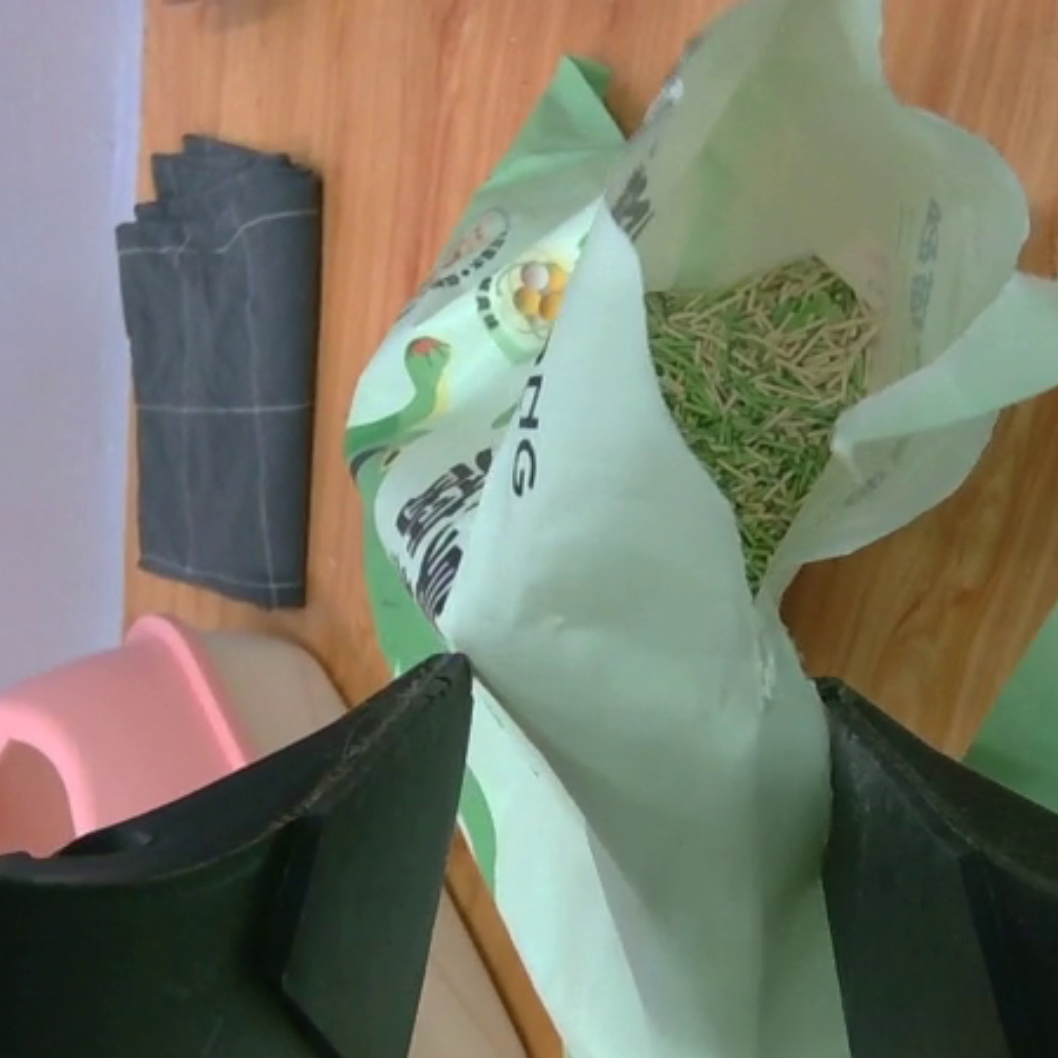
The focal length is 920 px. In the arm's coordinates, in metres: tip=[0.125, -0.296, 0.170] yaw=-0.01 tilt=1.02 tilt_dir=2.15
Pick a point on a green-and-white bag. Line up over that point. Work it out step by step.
Green-and-white bag: at (647, 798)
Spot straight below the gripper: (632, 686)
Gap right in the image ≈ 0.017 m
Gap up in the image ≈ -0.011 m
Image right, in the arm's axes = (cos(yaw), sin(yaw)) = (cos(-0.01), sin(-0.01)) = (1.000, -0.010)
Image up, in the arm's axes = (-sin(yaw), cos(yaw)) = (0.010, 1.000)
Move = gap right * image right + gap up * image up = 0.017 * (1.000, -0.010) + (-0.011) * (0.010, 1.000) = (0.017, -0.011) m
Target = tip + move = (0.125, -0.296) + (0.017, -0.011) = (0.142, -0.307) m
Length of the move = sqrt(0.017^2 + (-0.011)^2) = 0.02025 m
Lined up before moving (within 0.02 m)? 0.02025 >= 0.02, so no
